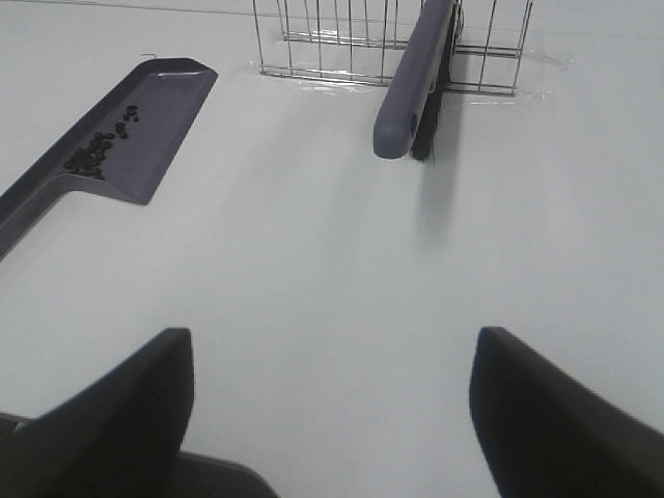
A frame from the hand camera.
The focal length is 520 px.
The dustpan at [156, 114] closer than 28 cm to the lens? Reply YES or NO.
NO
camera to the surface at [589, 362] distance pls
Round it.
The depth is 38 cm.
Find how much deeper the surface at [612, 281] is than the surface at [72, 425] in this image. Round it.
That's about 34 cm.
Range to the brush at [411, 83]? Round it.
I'd estimate 38 cm.
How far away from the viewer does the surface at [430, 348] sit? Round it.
I'd say 39 cm.
